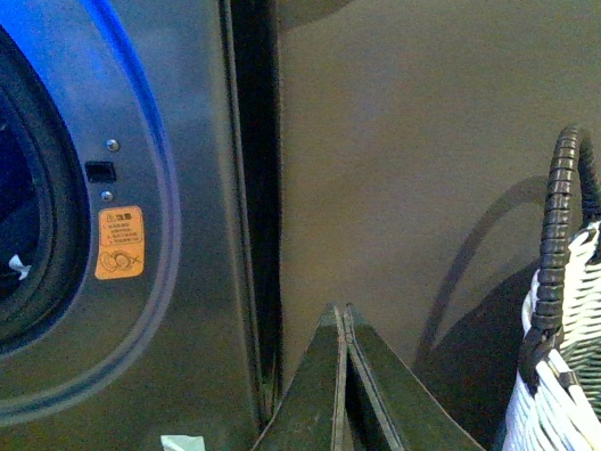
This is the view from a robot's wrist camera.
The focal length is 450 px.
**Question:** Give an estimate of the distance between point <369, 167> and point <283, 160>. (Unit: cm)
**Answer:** 5.9 cm.

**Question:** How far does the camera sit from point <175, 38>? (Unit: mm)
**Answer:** 245 mm.

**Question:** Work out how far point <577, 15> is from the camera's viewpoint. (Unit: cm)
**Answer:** 26.0 cm.

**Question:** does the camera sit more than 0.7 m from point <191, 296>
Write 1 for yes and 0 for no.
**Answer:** 0

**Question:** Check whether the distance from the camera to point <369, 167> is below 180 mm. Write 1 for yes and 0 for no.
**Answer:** 0

